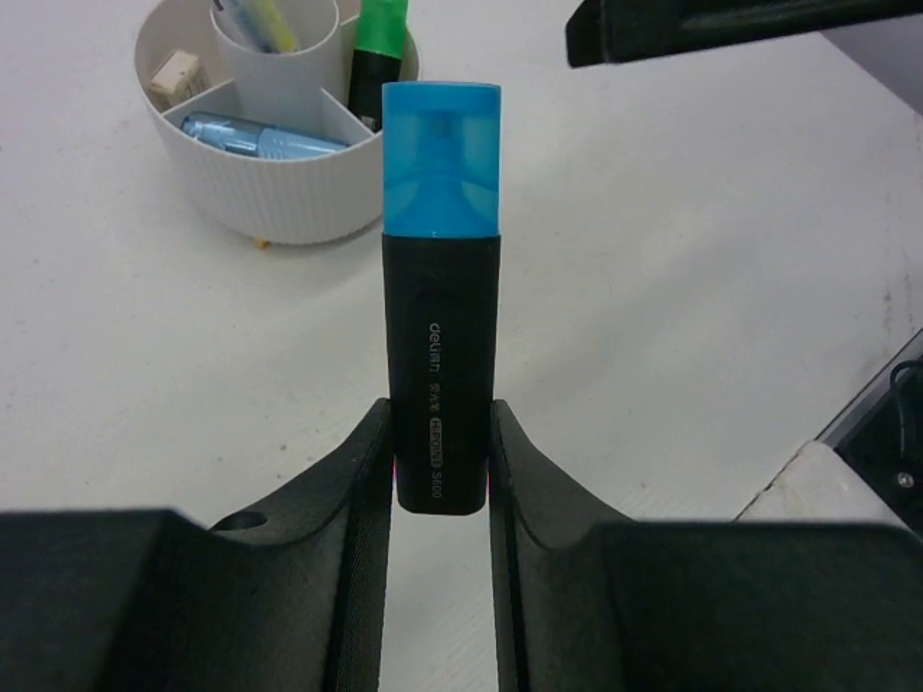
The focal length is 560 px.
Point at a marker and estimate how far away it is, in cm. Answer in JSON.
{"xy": [440, 241], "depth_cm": 12.4}
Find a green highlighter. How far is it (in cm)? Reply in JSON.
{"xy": [377, 56], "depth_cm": 31.7}
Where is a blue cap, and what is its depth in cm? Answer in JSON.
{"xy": [440, 129], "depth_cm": 11.7}
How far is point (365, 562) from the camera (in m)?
0.094
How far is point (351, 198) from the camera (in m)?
0.315
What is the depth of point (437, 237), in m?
0.124
